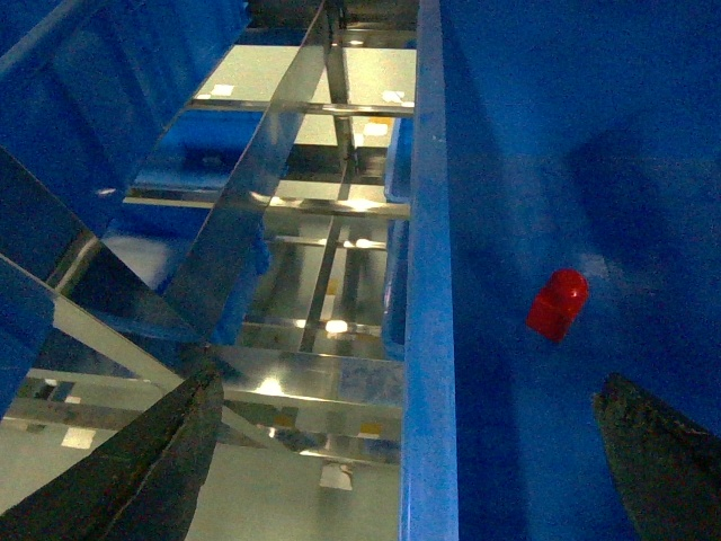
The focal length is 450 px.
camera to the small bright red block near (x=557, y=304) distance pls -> 0.331 m
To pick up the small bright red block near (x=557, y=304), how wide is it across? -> 0.030 m
